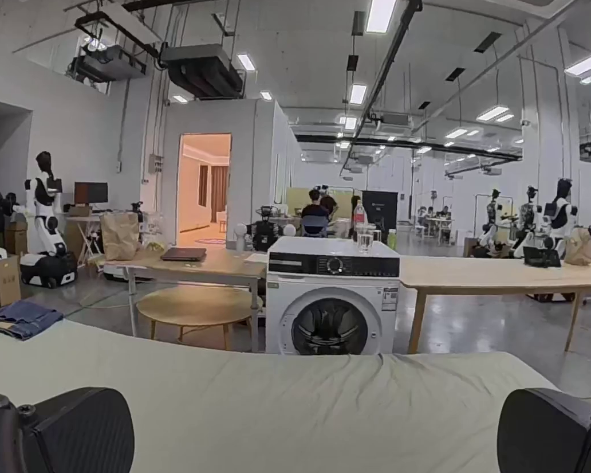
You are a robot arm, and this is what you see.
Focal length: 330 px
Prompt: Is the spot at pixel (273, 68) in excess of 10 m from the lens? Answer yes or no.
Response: No

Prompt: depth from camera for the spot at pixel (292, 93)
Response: Approximately 8.53 m

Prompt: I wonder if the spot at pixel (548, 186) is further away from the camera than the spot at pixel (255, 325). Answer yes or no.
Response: Yes

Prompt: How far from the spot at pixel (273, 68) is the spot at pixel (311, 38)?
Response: Approximately 1.77 m

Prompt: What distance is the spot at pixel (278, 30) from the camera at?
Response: Approximately 6.65 m

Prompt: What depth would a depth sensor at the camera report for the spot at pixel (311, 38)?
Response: Approximately 6.95 m

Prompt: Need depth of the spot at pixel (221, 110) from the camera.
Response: Approximately 6.14 m

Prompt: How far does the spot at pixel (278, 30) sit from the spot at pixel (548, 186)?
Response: Approximately 6.75 m

